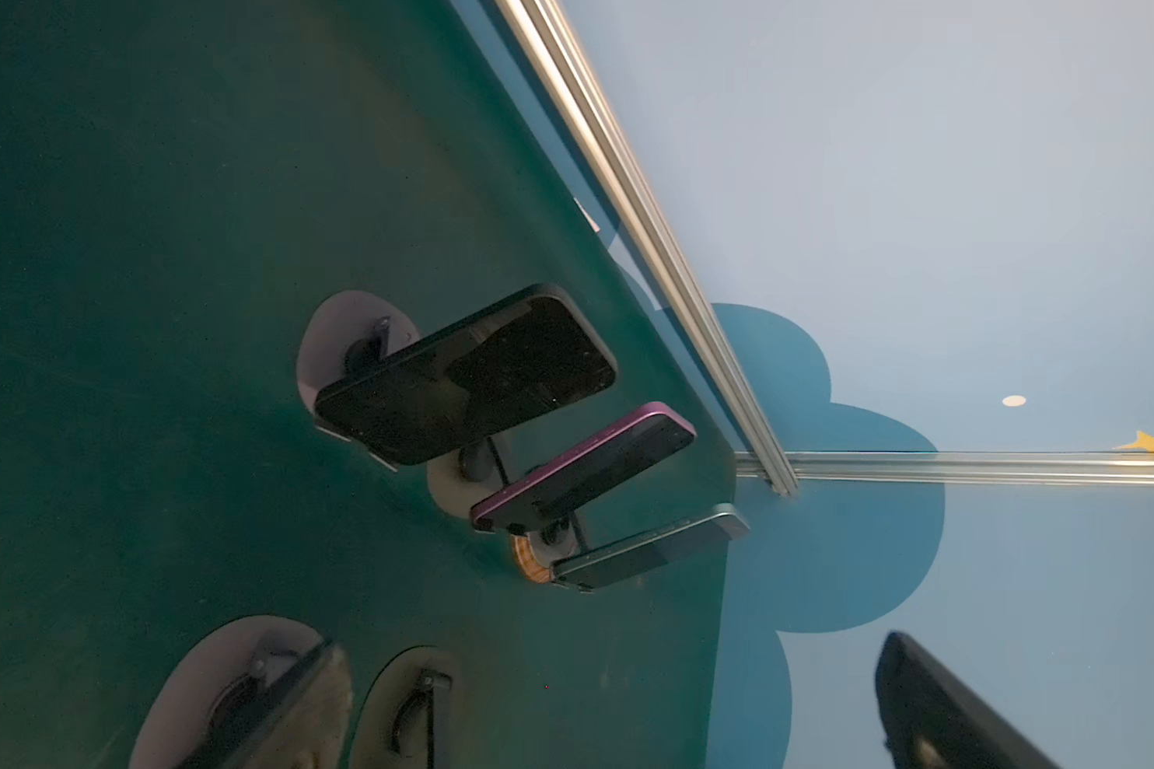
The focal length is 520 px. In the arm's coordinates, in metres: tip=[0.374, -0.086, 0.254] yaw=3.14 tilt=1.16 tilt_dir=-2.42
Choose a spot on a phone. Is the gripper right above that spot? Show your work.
Phone: pixel (522, 357)
Spot straight below the gripper: (92, 559)
Error right in the picture ≈ 0.099 m
Error up in the picture ≈ 0.078 m
Picture right, in the arm's axes = (cos(yaw), sin(yaw)) = (cos(3.14), sin(3.14)) = (-1.000, 0.002)
Picture up, in the arm's axes = (-sin(yaw), cos(yaw)) = (-0.002, -1.000)
Move = error right × picture right + error up × picture up = 0.099 × (-1.000, 0.002) + 0.078 × (-0.002, -1.000) = (-0.099, -0.078) m
Goal = tip + move = (0.374, -0.086) + (-0.099, -0.078) = (0.275, -0.164) m
Length of the move = √((-0.099)² + (-0.078)²) = 0.126 m
Lined up (within 0.02 m)? 0.126 ≥ 0.02, so no
